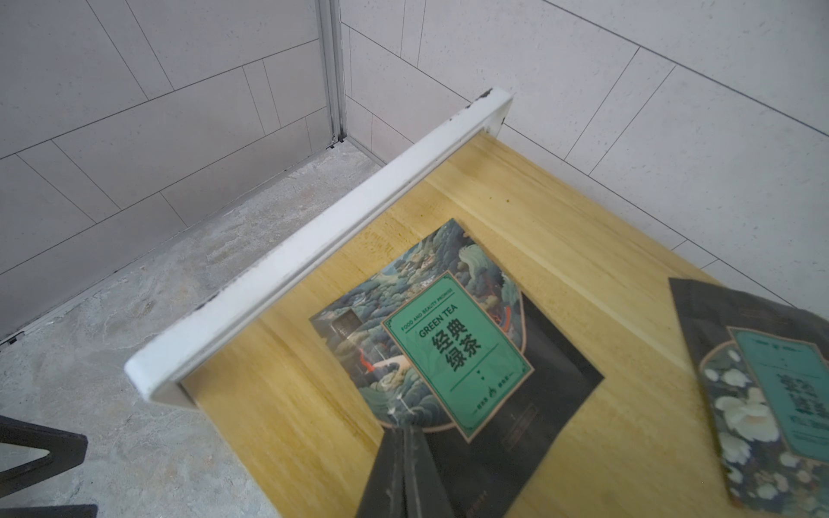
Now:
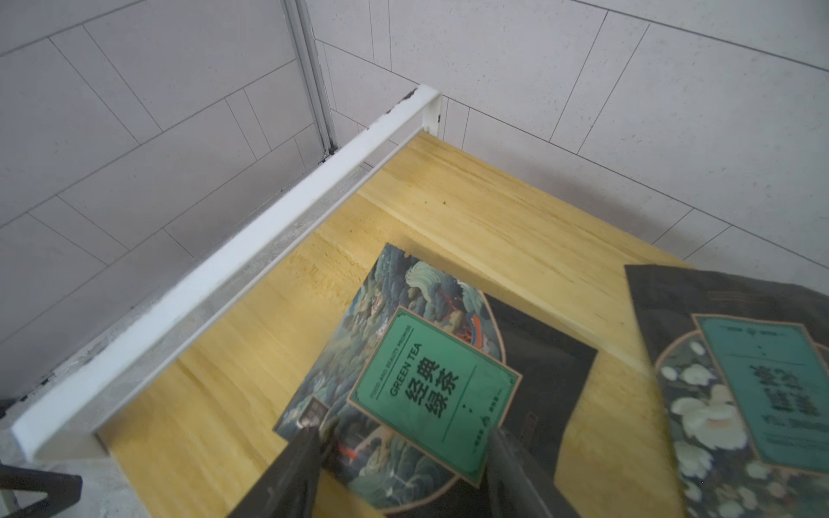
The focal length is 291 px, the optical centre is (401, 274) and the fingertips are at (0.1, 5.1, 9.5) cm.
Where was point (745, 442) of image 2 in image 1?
[777, 436]
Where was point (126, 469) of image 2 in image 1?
[215, 420]
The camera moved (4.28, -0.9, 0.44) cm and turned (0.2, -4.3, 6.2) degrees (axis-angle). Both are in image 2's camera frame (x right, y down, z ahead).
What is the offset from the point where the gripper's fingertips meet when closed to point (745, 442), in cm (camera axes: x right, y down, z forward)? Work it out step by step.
Match in image 1: (777, 436)
Lens distortion: small
Corrected for the turn = (777, 436) rotated by (-0.2, 4.3, -6.2) degrees = (861, 408)
Disparity in x = 861 - 745 = 116 px
Pixels from centre = 861 - 401 = 460 px
Depth = (focal length * move right - pixels from centre * move ahead) / disparity = (291 * 4.28 - 460 * 0.44) / 116 = (1245.48 - 202.4) / 116 = 1043.08 / 116 = 9.0 cm
Right of the camera ~ 10.7 cm
Down from the camera ~ 4.9 cm
From the fingertips = (right, down, depth) - fingertips = (10.7, 4.9, 9.0) - (0.1, 5.1, 9.5) = (10.6, -0.2, -0.5) cm
Is that point where the fingertips would close? no
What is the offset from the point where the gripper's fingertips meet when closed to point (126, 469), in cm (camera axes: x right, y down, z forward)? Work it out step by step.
Match in image 1: (215, 420)
Lens distortion: small
Corrected for the turn = (215, 420) rotated by (-0.2, 4.3, -6.2) degrees = (260, 433)
Disparity in x = 260 - 126 = 134 px
Pixels from centre = 260 - 401 = -141 px
Depth = (focal length * move right - pixels from centre * move ahead) / disparity = (291 * 4.28 - (-141) * 0.44) / 134 = (1245.48 - (-62.04)) / 134 = 1307.52 / 134 = 9.8 cm
Right of the camera ~ -9.3 cm
Down from the camera ~ 6.1 cm
From the fingertips = (right, down, depth) - fingertips = (-9.3, 6.1, 9.8) - (0.1, 5.1, 9.5) = (-9.4, 1.0, 0.3) cm
Is that point where the fingertips would close? no
